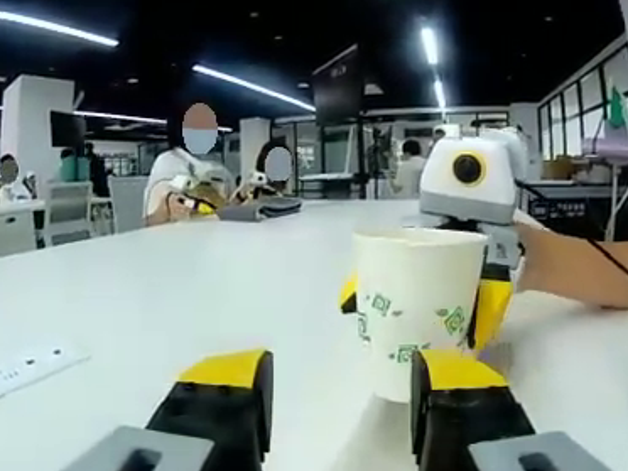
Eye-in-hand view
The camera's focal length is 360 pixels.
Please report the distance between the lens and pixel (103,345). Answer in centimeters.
Roughly 31.7 cm.
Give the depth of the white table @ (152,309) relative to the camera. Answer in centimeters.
Looks like 42.7 cm.
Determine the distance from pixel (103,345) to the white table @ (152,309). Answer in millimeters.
Somewhere around 112 mm.
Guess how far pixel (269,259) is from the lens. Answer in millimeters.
About 686 mm.
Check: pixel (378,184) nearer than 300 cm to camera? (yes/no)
No
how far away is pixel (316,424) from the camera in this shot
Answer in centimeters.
Its depth is about 22.1 cm.
